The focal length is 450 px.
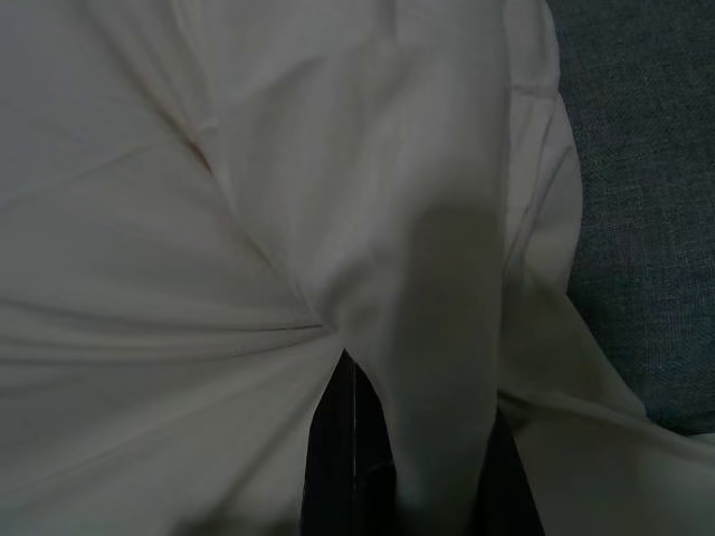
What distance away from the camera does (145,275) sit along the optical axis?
4.03 inches

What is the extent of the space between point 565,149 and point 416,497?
3.18 inches

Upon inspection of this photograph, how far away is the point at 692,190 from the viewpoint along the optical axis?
0.12m

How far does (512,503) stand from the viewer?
0.06 metres

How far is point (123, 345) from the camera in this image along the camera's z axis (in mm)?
105

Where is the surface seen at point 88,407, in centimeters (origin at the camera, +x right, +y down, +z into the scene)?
(-6.3, 3.4, 10.7)

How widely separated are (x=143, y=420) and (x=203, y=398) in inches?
0.59

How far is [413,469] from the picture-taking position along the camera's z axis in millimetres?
66

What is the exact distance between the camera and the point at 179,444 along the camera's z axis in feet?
0.34

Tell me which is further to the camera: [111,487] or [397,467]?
[111,487]

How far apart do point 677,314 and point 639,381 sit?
0.02 m

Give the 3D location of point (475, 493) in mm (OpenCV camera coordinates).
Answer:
(17, 33, 64)

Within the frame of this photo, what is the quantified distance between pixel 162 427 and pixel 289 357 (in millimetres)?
34

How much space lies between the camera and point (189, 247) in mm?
100

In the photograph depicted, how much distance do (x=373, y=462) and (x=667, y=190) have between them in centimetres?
10.7

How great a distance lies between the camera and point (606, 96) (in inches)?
4.87

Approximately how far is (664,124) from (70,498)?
0.17 meters

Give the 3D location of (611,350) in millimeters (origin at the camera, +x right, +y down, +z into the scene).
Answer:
(62, 21, 111)

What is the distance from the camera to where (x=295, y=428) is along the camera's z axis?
10.1 cm

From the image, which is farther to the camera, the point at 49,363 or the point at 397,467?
the point at 49,363
